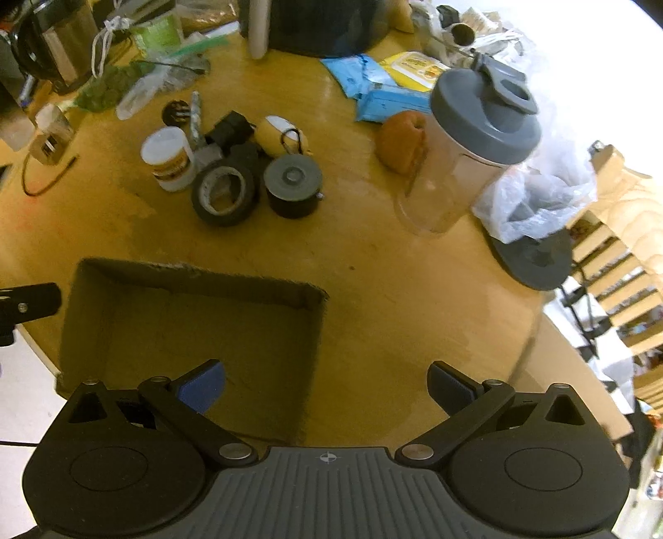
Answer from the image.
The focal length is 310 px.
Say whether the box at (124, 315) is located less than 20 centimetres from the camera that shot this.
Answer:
No
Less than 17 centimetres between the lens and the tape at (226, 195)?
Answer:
No
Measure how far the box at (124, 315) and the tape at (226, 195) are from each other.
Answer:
17.4 centimetres
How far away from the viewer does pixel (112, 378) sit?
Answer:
25.8 centimetres
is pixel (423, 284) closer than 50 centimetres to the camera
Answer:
Yes
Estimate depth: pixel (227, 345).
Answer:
27.8 centimetres
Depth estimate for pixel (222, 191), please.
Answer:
32.0 centimetres
